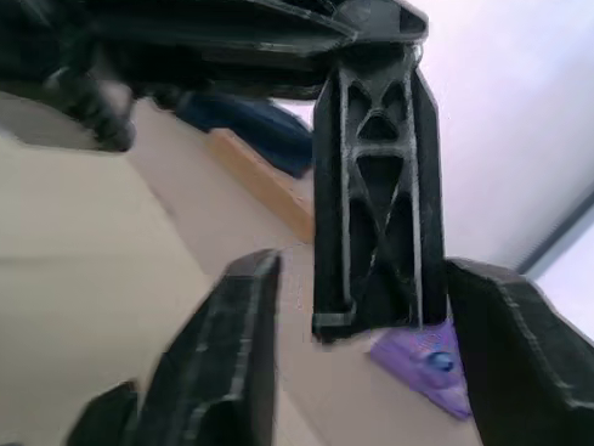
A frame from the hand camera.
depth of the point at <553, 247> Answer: Close to 758mm.
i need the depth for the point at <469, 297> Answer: About 84mm.
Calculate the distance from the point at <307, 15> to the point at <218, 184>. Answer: It's about 485mm.
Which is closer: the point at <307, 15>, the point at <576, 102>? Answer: It's the point at <307, 15>.
